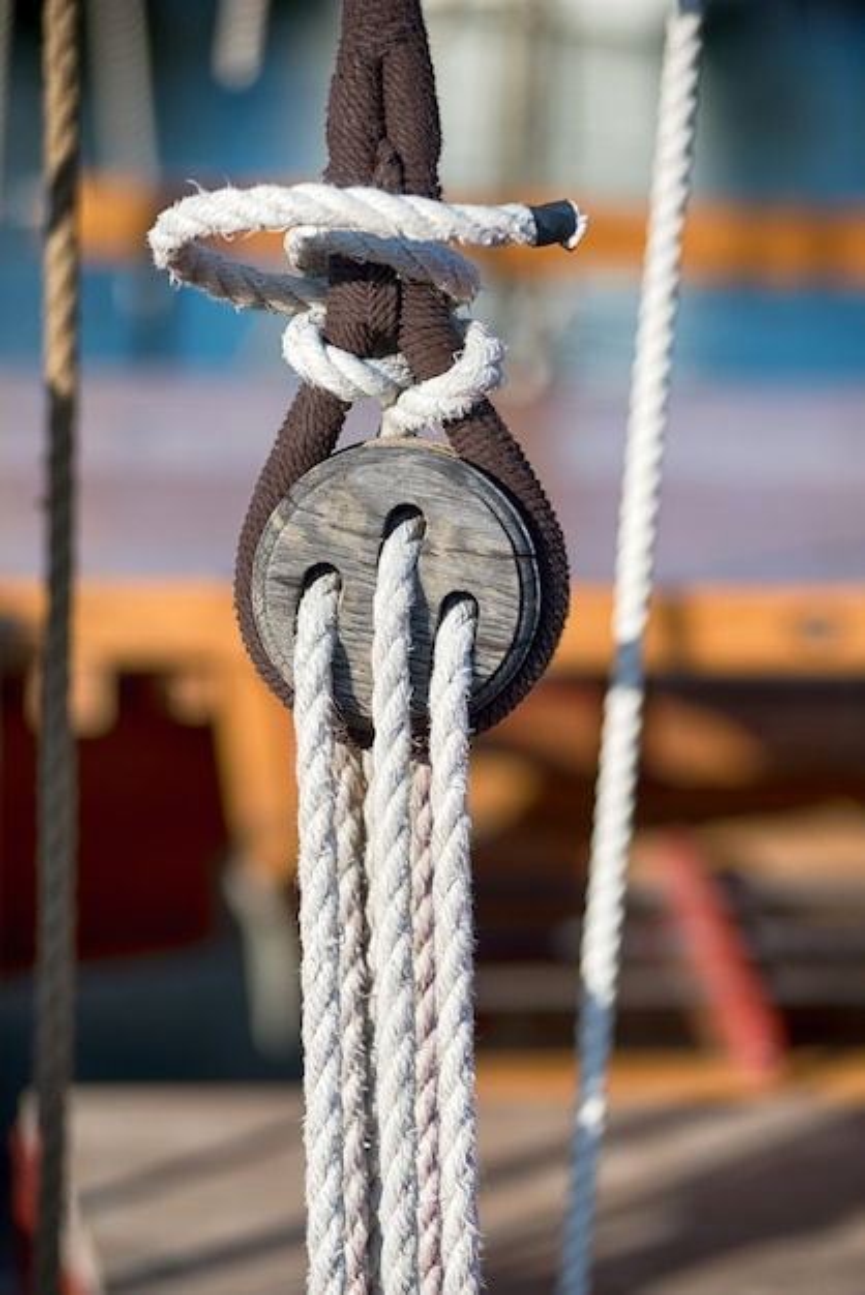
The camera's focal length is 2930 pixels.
Prompt: Hey, how wide's the wooden pulley block located at x=443, y=569? I need it in cm. Number only.
Response: 10.0

Prompt: Report the depth value at the wooden pulley block located at x=443, y=569. I need it in cm. Number only.
Response: 103.9

